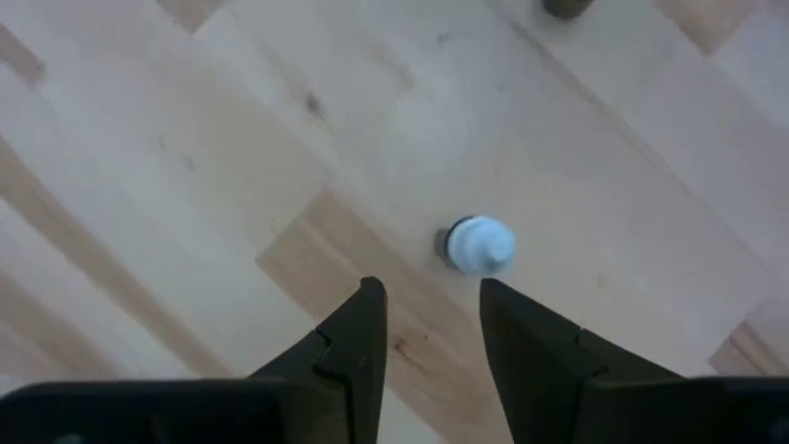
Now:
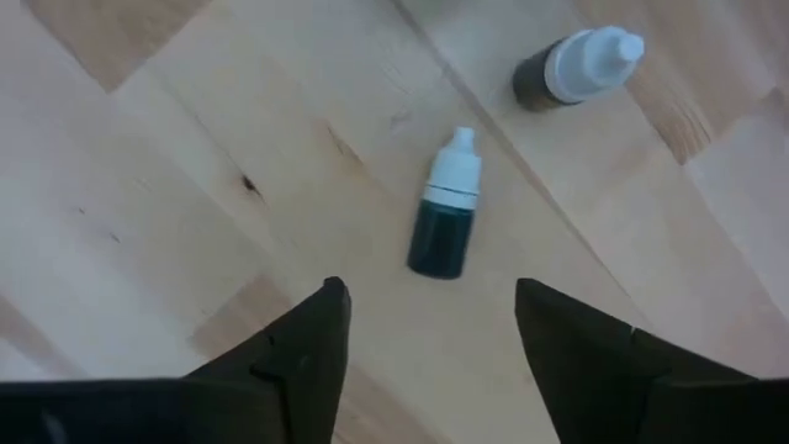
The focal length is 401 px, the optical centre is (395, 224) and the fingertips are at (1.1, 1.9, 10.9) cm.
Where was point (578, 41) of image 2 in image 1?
out of view
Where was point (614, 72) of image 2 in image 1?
out of view
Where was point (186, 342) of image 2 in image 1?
[255, 263]
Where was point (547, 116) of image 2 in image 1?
[578, 24]
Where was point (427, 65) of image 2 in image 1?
out of view
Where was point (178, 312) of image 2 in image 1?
[246, 232]
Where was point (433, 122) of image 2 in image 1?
[473, 37]
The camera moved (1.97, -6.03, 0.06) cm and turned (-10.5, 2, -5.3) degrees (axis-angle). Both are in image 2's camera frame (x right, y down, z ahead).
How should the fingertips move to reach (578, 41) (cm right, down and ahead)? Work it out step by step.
Same point in image 1: out of view, so can't triangulate
Depth by eye ≈ 10.1 cm
Right of the camera = (x − centre x) × depth / focal length = (578 − 395) × 10.1 / 401 = 4.6 cm
Down from the camera = (y − centre y) × depth / focal length = (41 − 224) × 10.1 / 401 = -4.6 cm
From the fingertips = (right, down, depth) − fingertips = (4.6, -4.6, 10.1) − (1.1, 1.9, 10.9) = (3.5, -6.5, -0.8) cm
Is that point where the fingertips would close? no
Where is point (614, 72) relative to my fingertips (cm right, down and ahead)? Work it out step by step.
Same point in image 1: out of view, so can't triangulate
Depth by eye ≈ 9.4 cm
Right of the camera = (x − centre x) × depth / focal length = (614 − 395) × 9.4 / 401 = 5.1 cm
Down from the camera = (y − centre y) × depth / focal length = (72 − 224) × 9.4 / 401 = -3.6 cm
From the fingertips = (right, down, depth) − fingertips = (5.1, -3.6, 9.4) − (1.1, 1.9, 10.9) = (4.0, -5.5, -1.5) cm
Is that point where the fingertips would close? no
